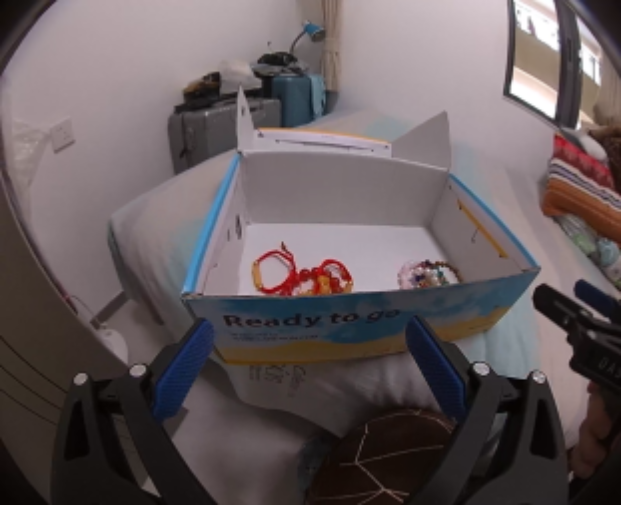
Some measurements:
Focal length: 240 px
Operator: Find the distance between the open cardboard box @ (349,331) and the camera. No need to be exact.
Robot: 18 cm.
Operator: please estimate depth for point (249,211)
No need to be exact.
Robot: 35 cm.
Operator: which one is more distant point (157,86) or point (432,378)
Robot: Point (157,86).
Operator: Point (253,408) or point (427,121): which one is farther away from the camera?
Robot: Point (253,408).
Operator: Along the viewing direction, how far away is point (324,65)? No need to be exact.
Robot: 102 cm.
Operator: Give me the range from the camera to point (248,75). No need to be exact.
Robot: 75 cm.
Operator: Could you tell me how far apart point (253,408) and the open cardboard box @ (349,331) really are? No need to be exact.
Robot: 62 cm.
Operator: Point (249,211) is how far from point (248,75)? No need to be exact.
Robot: 79 cm.
